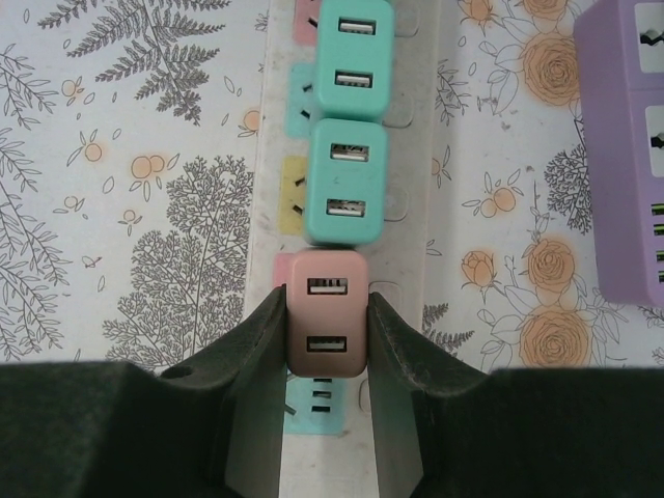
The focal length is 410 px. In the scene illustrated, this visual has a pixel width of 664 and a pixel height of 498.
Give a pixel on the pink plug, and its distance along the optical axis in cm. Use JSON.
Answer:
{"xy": [328, 326], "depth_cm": 12.5}

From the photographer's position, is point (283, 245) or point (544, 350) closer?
point (283, 245)

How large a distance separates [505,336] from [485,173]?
0.282ft

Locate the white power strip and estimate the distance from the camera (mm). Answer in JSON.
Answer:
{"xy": [411, 186], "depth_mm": 180}

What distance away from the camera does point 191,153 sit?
7.98 inches

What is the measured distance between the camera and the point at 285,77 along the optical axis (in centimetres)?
17.5

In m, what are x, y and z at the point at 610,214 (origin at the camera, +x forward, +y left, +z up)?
(0.206, -0.141, 0.017)

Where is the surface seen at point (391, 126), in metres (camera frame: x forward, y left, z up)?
(0.180, -0.025, 0.054)

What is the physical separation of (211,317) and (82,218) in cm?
7.9

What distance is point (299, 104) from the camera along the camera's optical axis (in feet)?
0.572

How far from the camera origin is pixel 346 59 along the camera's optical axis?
13.2cm

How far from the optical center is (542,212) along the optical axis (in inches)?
8.49

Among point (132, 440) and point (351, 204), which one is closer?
point (132, 440)

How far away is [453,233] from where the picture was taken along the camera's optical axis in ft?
0.694

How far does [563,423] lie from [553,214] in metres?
0.211

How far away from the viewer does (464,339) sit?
0.689ft

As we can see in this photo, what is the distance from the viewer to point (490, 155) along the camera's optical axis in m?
0.215

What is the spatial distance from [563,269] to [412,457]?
7.44 inches

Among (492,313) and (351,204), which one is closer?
(351,204)
